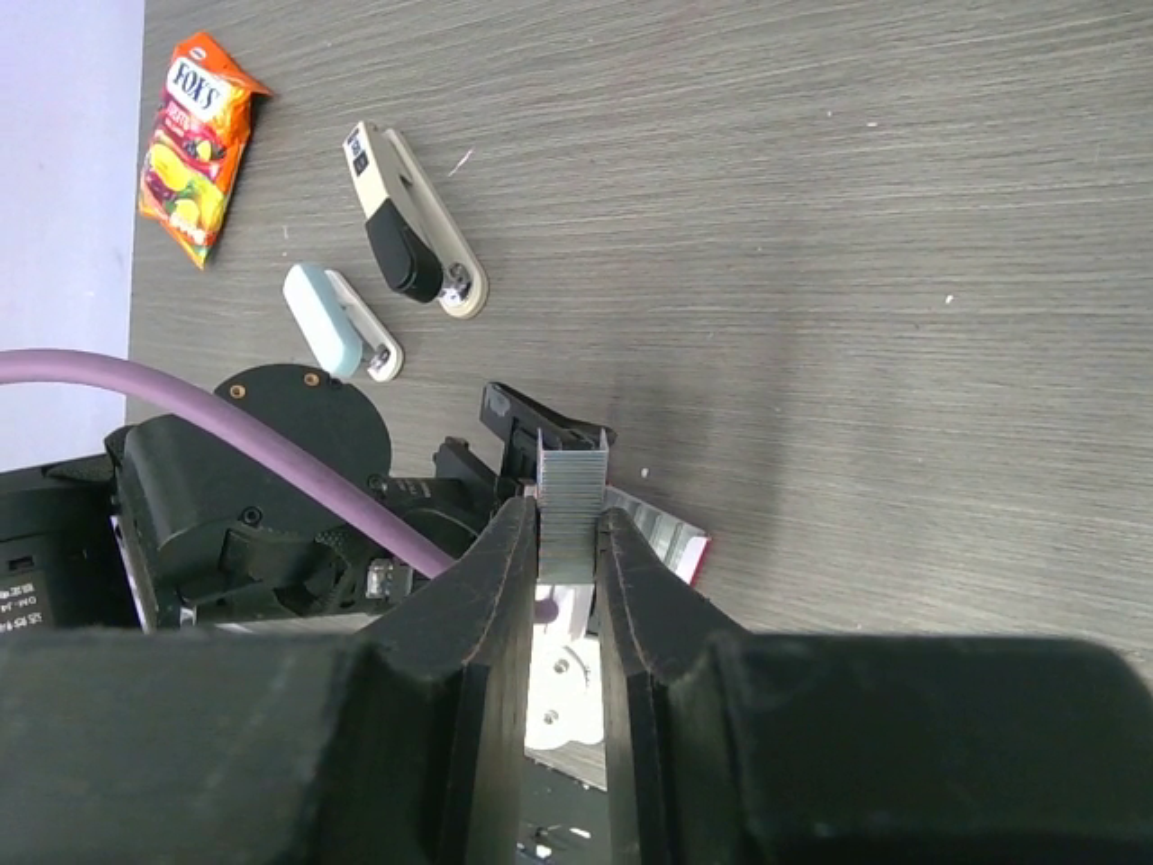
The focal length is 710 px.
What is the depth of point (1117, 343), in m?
0.282
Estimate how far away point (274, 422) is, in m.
0.208
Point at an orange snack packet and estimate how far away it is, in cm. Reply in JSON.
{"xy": [202, 127], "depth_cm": 56.7}
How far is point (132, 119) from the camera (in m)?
0.695
